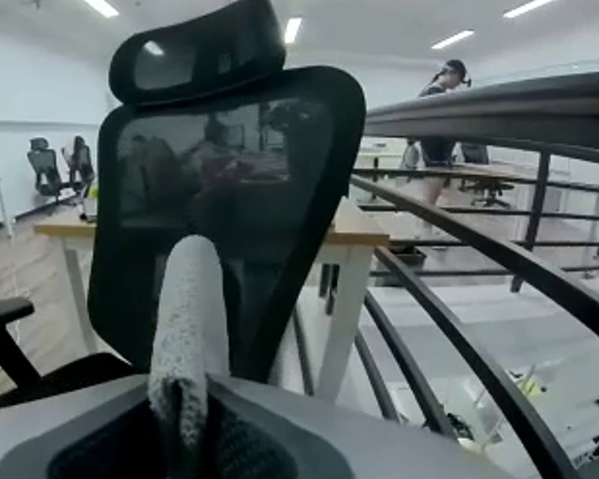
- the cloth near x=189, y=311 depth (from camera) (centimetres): 9.9
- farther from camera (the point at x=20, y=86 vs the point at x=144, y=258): point at x=20, y=86
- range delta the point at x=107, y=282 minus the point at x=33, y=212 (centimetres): -251.9
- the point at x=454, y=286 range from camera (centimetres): 176.9
